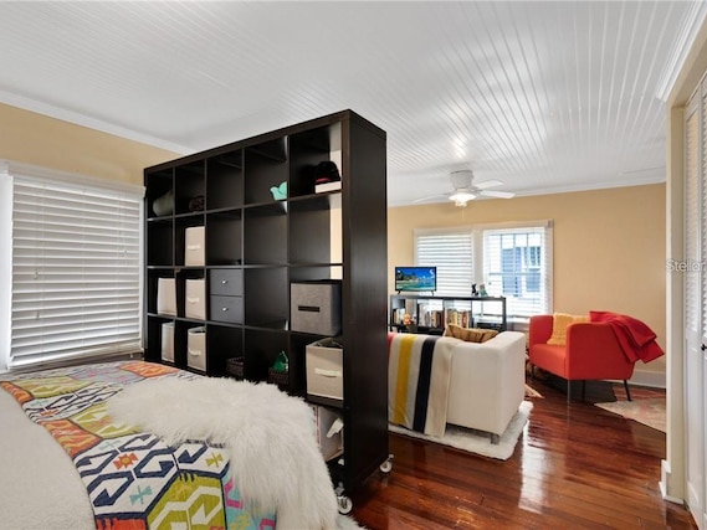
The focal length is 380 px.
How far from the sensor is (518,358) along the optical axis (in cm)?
329

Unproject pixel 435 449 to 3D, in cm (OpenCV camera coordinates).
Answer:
(60, 138, 283)

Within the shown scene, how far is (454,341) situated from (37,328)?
2.98 metres

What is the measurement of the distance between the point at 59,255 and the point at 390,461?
2.68m

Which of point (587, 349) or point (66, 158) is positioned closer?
point (66, 158)

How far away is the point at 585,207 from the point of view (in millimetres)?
5068

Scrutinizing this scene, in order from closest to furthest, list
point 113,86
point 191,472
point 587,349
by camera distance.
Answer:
point 191,472 → point 113,86 → point 587,349

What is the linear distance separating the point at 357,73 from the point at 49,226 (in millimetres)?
2283

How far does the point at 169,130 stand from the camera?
295 centimetres

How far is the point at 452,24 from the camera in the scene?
1.75 meters

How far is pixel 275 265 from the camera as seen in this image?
2.35 metres

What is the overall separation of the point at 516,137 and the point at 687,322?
1.85m

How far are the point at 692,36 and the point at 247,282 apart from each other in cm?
268

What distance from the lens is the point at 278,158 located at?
2.66 metres

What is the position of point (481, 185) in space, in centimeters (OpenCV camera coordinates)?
(148, -92, 444)

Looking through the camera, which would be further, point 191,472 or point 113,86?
point 113,86

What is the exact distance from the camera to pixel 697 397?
1955 millimetres

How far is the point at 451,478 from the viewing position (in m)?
2.44

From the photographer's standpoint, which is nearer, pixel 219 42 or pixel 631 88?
pixel 219 42

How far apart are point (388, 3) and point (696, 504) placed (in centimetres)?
286

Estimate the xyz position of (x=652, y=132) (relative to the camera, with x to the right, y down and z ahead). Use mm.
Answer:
(2422, -1079, 3160)

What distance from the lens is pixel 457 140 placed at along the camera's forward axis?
333cm

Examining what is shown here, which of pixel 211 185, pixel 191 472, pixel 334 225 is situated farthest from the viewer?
pixel 334 225
